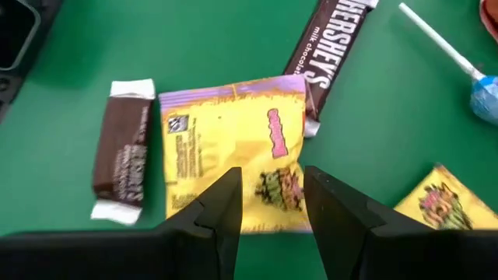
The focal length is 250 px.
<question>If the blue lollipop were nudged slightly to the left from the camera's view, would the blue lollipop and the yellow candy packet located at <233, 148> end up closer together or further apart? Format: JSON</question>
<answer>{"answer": "closer together"}</answer>
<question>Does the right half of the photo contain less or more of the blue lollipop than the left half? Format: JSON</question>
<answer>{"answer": "more"}</answer>
